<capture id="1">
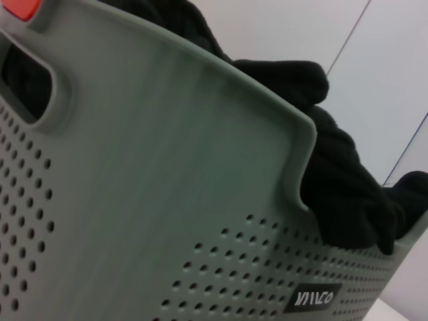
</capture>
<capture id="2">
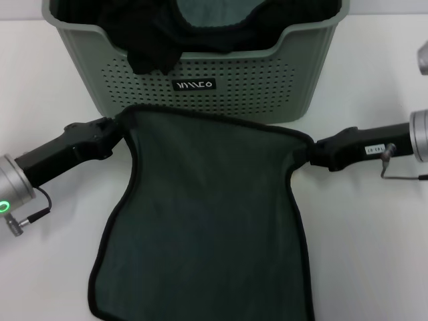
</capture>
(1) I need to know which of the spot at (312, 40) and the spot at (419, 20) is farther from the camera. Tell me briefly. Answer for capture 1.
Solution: The spot at (419, 20), I'd say.
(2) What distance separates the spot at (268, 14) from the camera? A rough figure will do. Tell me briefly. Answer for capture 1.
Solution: Maybe 551 mm.
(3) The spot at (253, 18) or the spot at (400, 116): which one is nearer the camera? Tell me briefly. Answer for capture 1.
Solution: The spot at (253, 18), by the look of it.
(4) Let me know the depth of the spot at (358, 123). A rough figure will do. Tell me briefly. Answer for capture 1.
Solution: Approximately 782 mm.
